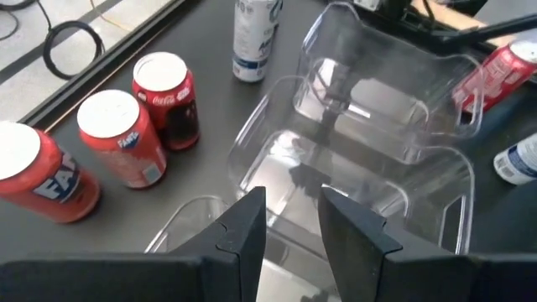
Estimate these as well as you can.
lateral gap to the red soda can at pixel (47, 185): Left: 217 mm
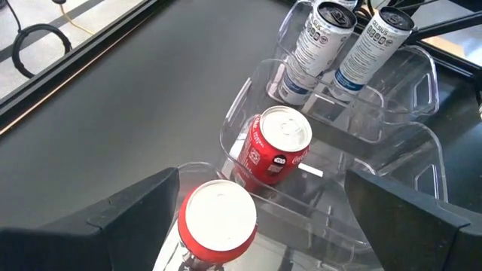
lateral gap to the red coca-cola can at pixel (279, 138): Right: 24 mm
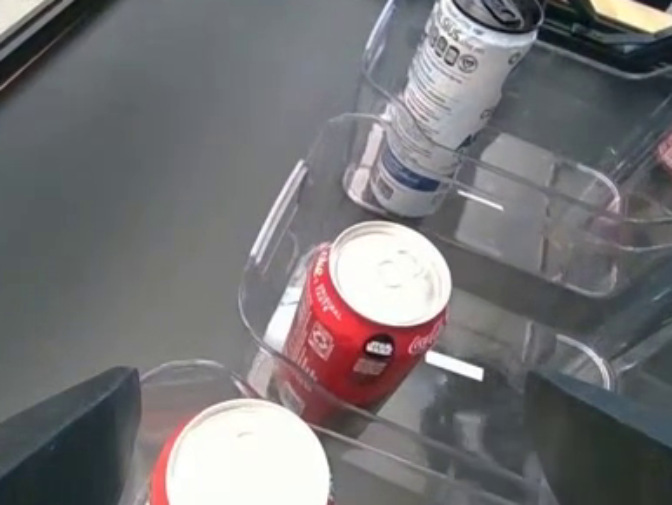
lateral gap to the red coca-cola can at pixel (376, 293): Right: 26 mm
